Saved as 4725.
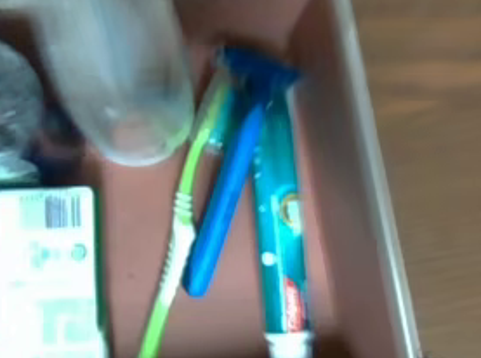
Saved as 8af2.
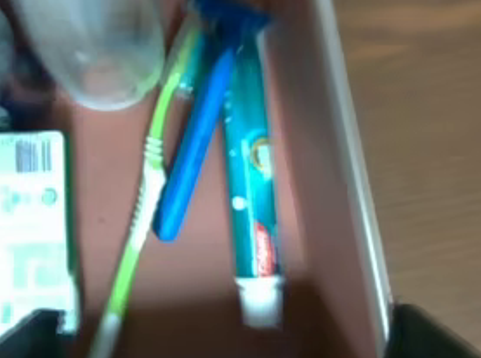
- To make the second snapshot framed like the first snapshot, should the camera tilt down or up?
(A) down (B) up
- B
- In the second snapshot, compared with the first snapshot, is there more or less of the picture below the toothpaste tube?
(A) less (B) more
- B
